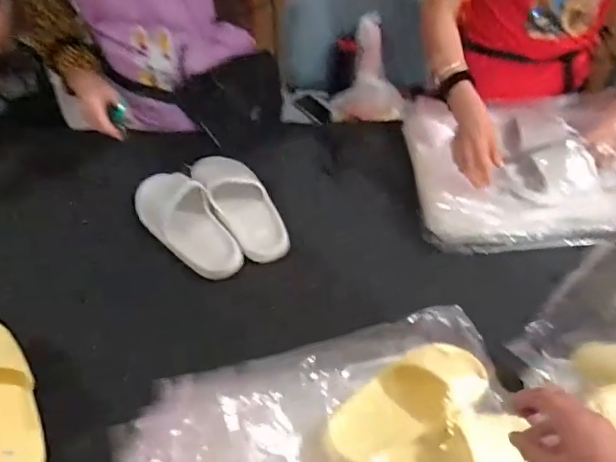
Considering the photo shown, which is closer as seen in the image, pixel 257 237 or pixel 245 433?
pixel 245 433

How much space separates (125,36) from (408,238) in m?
0.664

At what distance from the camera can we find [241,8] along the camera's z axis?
1016mm

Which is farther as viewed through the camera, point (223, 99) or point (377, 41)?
point (377, 41)

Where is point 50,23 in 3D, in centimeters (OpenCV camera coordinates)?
(-48.6, -39.0, 95.0)

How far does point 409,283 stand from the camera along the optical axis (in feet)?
3.458

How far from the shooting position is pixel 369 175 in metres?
1.046

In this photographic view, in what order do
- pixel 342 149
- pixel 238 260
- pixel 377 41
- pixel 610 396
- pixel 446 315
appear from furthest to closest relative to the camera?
pixel 377 41 → pixel 342 149 → pixel 238 260 → pixel 446 315 → pixel 610 396

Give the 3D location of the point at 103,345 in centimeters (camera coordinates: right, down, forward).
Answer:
(-39.2, 22.0, 93.2)

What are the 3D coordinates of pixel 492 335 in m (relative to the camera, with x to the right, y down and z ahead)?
(0.379, 0.215, 0.991)

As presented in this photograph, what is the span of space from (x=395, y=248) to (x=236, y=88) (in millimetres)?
467

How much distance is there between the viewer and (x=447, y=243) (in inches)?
33.22

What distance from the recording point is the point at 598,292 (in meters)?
0.610

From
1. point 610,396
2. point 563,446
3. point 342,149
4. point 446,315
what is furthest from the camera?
point 342,149

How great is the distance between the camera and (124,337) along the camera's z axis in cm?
95.3

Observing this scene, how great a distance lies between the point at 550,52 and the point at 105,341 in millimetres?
999

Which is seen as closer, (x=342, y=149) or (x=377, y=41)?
(x=342, y=149)

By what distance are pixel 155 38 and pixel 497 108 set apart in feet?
2.221

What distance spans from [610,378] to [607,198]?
1.291ft

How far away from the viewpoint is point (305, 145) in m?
1.045

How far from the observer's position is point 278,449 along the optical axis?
581 mm

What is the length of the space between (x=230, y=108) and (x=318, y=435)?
667mm

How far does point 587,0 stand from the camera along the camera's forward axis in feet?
2.841
